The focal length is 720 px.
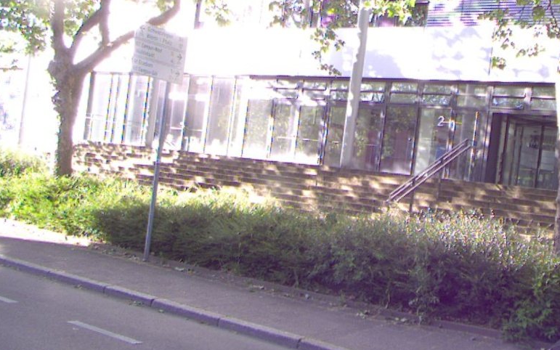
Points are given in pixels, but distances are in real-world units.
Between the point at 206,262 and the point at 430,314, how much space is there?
152 inches

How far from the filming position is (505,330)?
26.6 ft

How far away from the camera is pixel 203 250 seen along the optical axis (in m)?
11.2

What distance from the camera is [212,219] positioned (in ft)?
39.1

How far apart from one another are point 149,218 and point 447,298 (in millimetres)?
5581

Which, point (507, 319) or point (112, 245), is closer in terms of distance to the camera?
point (507, 319)

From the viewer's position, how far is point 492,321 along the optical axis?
8.28 meters

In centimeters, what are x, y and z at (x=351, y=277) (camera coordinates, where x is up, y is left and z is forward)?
(-130, -96, 932)

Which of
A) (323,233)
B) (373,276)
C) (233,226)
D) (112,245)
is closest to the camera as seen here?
(373,276)

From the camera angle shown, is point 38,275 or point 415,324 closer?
point 415,324

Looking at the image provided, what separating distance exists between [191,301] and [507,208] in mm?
9586

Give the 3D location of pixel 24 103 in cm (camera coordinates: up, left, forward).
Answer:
(274, 1011, 3017)

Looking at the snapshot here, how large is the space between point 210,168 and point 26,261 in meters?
11.4

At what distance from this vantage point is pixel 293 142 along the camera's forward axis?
2678 cm

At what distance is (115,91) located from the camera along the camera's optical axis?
3527 centimetres

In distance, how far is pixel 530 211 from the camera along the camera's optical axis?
15.8 meters

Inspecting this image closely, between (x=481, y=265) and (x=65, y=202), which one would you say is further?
(x=65, y=202)

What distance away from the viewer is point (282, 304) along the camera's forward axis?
9.29 meters

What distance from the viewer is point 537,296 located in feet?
25.4

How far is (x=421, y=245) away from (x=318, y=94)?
2328cm

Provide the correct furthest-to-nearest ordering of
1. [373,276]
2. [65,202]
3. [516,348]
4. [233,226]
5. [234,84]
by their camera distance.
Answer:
[234,84], [65,202], [233,226], [373,276], [516,348]

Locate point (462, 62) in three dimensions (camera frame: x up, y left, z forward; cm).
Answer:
(346, -585, 2254)

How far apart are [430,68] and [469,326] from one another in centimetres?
1597
